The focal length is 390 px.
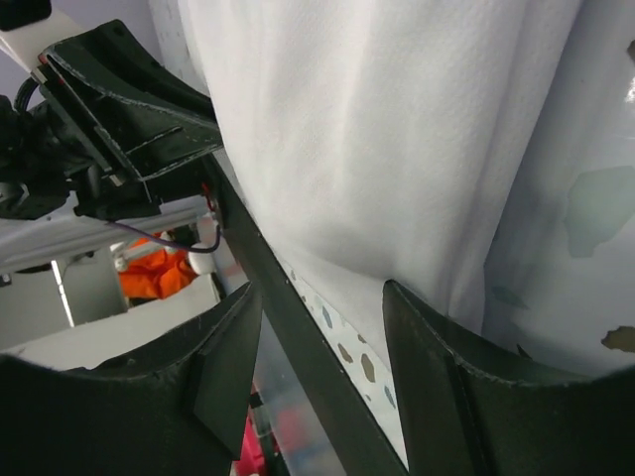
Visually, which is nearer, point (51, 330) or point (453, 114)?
point (453, 114)

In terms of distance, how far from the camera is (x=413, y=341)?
0.339 feet

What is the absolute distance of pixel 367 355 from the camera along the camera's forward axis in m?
0.212

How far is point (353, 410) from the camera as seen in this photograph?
254 millimetres

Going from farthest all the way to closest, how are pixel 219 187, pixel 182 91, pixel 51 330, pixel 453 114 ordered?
pixel 51 330 > pixel 219 187 > pixel 182 91 > pixel 453 114

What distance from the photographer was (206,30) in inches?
7.59

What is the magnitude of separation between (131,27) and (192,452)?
28.86 inches

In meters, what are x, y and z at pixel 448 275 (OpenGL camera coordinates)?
(0.036, -0.009, -0.114)

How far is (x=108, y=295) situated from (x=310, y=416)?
1.076m

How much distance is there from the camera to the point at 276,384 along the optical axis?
0.511m

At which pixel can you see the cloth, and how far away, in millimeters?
[378,149], 114 millimeters

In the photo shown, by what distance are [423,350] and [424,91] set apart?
0.061 meters

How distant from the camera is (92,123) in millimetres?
272

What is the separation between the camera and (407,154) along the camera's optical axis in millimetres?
106

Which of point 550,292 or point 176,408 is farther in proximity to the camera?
point 550,292

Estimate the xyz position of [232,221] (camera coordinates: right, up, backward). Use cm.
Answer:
(-11.0, 2.7, -46.2)

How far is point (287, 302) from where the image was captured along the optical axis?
0.334 m

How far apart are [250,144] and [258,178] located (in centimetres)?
1.6
